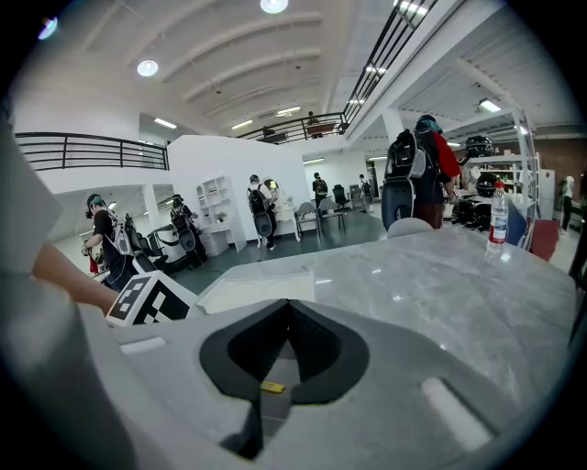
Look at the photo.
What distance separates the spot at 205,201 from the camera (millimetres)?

The camera is 3223 mm from the spot at 205,201.

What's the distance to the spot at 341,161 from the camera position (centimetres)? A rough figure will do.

Somewhere near 413 cm.

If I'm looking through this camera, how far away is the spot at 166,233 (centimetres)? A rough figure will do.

253 cm or so.

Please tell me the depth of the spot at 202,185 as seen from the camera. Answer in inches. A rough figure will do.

About 123 in.

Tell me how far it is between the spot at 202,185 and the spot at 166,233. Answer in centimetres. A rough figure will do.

Around 146 cm.

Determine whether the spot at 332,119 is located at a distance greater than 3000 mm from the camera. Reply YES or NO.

YES

